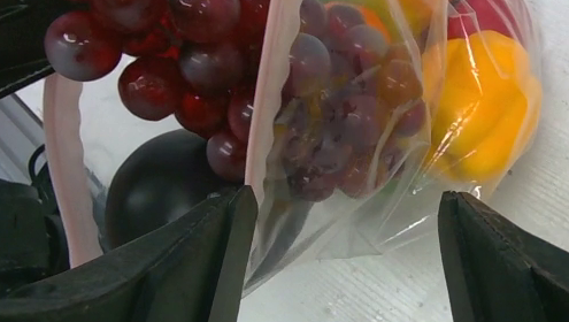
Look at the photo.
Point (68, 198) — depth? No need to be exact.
~21 cm

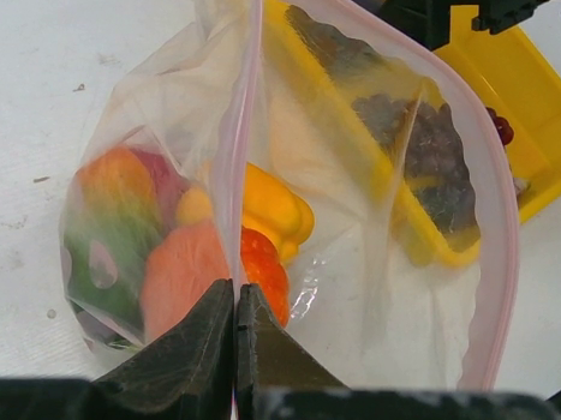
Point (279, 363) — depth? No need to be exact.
~9 cm

